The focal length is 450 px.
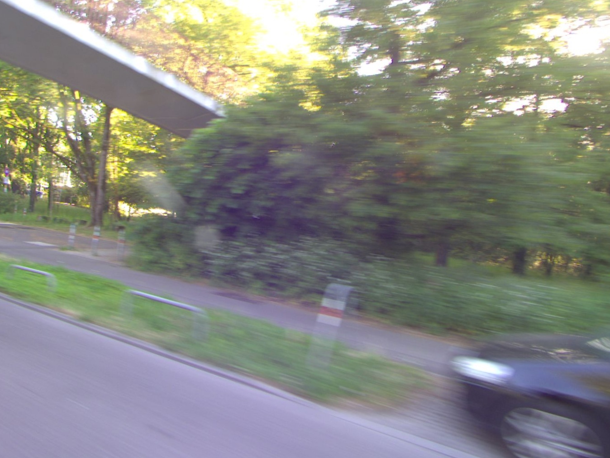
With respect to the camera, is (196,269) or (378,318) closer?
(378,318)

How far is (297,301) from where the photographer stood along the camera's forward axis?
999cm

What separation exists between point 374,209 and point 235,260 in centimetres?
375

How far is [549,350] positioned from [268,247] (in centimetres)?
705

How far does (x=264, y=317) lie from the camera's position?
7.28 m

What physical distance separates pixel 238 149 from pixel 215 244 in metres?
2.40

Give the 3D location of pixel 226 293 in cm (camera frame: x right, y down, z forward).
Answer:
(-182, 144, 1015)

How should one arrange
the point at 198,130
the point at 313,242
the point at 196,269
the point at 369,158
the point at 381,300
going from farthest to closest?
the point at 196,269
the point at 198,130
the point at 313,242
the point at 381,300
the point at 369,158

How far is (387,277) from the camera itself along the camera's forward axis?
9.23m

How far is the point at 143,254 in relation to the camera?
12.2 m

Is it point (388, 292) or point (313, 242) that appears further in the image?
point (313, 242)

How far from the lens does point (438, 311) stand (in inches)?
343

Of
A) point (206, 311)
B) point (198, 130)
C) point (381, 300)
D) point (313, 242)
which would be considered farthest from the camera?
point (198, 130)

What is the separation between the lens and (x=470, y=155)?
7.68 m

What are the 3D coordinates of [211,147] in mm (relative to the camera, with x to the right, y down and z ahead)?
(-2257, -1876, 10604)

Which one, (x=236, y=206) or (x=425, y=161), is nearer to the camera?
(x=425, y=161)

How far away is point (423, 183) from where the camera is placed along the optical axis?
8.54 meters

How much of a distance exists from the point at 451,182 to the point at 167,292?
578 cm

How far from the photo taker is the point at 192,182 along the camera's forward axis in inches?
414

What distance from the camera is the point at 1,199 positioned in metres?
28.9

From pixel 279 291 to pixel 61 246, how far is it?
31.9 ft

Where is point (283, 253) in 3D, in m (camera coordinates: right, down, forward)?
(-0.48, 0.52, 9.92)

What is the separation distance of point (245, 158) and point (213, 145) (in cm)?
98
